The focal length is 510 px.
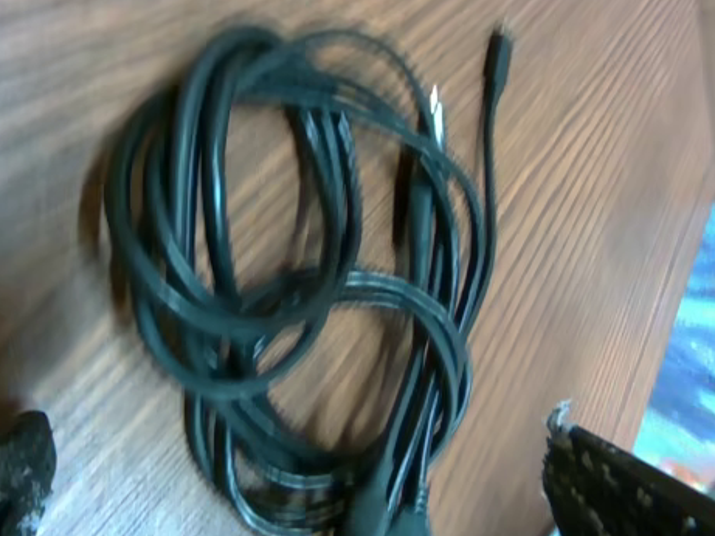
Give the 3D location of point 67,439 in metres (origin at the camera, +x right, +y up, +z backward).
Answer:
(-0.062, -0.037, -0.102)

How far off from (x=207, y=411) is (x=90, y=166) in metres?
0.064

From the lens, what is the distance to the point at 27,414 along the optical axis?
86mm

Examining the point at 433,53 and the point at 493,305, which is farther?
the point at 493,305

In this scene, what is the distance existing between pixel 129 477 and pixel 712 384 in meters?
0.895

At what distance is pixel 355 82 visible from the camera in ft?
0.500

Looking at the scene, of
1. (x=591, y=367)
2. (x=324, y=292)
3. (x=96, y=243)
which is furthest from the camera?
(x=591, y=367)

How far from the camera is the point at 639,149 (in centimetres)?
38.7

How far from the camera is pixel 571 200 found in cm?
29.6

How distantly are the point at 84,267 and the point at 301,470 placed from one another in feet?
0.270

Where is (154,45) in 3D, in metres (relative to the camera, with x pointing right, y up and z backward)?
(-0.048, 0.052, -0.113)

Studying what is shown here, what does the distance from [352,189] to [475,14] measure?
0.121m

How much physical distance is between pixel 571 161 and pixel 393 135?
0.521 ft

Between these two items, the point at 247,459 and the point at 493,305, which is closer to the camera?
the point at 247,459

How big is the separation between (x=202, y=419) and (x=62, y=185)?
0.064 m

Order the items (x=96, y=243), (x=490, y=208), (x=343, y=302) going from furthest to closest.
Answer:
(x=490, y=208), (x=343, y=302), (x=96, y=243)

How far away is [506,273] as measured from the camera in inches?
9.57

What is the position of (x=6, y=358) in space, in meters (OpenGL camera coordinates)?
(-0.069, -0.018, -0.093)

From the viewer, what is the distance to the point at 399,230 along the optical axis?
0.183 meters

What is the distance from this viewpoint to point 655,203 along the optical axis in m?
0.422

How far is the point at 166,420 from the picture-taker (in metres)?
0.119

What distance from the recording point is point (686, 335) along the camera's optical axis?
0.759 metres

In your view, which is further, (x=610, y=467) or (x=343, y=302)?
(x=343, y=302)
